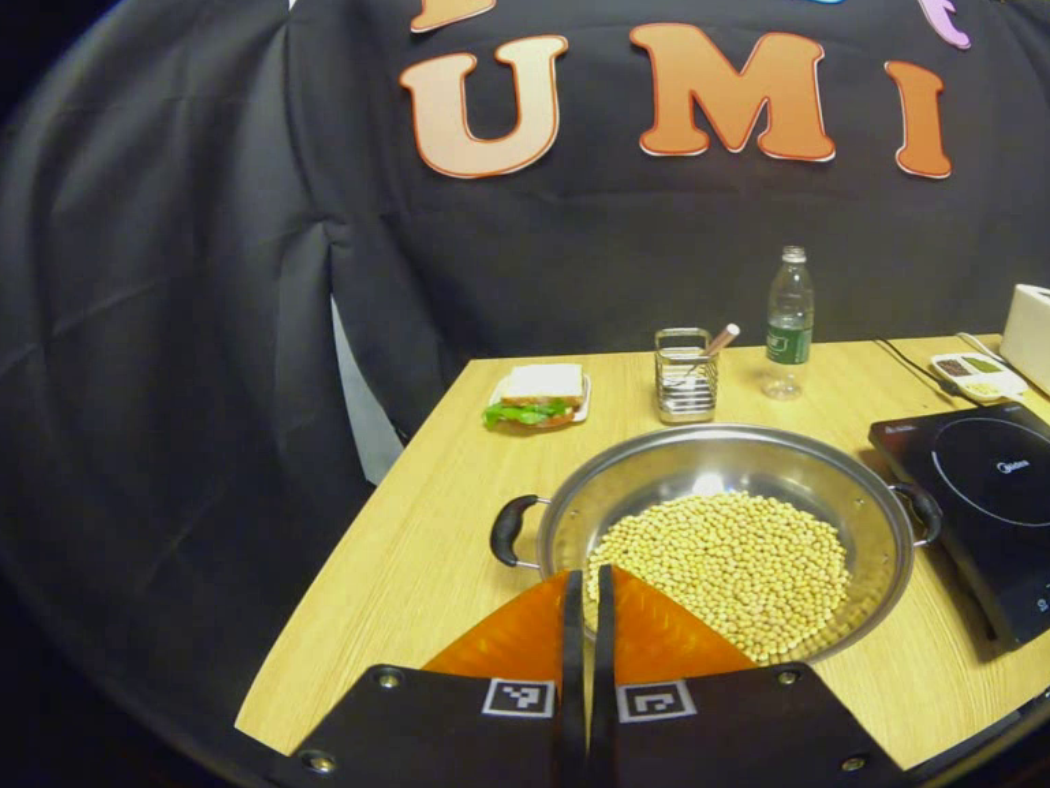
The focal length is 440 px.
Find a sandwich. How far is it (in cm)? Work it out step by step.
Position in the image: (540, 396)
Endpoints: (497, 396), (585, 396)
Size in pixels = 585 - 497 = 88 px
Physical size ≈ 11.2 cm
Depth = focal length * physical size / size in pixels = 440 * 11.2 / 88 = 56.0 cm
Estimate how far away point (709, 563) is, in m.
0.311
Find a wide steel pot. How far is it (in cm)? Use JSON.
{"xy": [673, 465], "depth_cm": 39.4}
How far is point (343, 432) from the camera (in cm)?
74.8
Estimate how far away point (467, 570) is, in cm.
33.3
